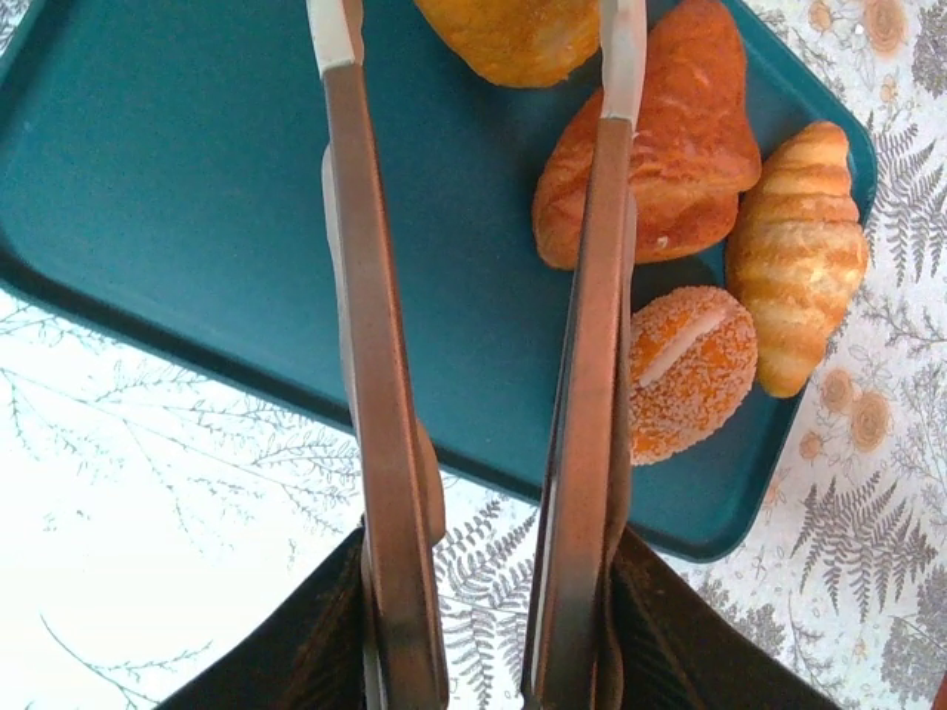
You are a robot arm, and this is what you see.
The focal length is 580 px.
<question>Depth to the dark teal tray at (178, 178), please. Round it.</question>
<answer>20 cm or so.</answer>
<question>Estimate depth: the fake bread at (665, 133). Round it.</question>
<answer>The fake bread at (665, 133) sits about 23 cm away.</answer>
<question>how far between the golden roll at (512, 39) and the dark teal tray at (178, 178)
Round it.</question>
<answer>Roughly 13 cm.</answer>
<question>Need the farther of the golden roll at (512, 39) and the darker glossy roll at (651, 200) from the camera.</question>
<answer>That's the darker glossy roll.</answer>
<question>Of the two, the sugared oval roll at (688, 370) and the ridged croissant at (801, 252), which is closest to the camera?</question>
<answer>The sugared oval roll is closest.</answer>
